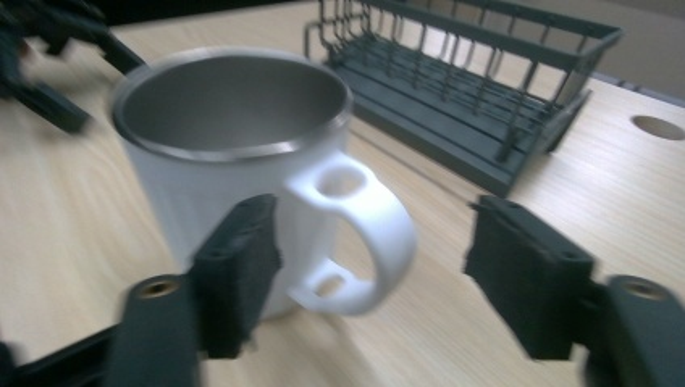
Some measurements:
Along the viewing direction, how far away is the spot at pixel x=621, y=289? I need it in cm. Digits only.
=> 6.3
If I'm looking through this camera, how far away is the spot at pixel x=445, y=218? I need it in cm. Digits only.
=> 23.7
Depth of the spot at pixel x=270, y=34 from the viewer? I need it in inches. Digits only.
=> 19.0
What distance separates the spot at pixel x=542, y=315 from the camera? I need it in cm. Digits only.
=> 7.0
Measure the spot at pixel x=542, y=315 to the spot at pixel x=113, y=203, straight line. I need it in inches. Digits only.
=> 9.6
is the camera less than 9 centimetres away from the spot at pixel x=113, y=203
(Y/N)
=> N
